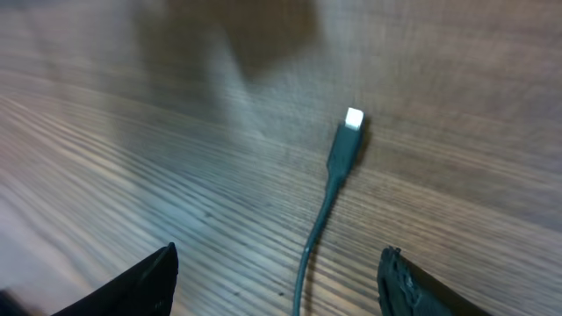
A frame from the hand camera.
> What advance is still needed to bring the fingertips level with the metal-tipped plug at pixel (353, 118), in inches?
About 2.2 inches.
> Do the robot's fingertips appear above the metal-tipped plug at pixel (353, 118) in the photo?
No.
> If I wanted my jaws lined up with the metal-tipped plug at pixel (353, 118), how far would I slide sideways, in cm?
Right 3.4 centimetres.
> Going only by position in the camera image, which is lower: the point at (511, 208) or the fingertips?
The fingertips.
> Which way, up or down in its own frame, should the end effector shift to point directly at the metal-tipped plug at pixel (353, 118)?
Up.
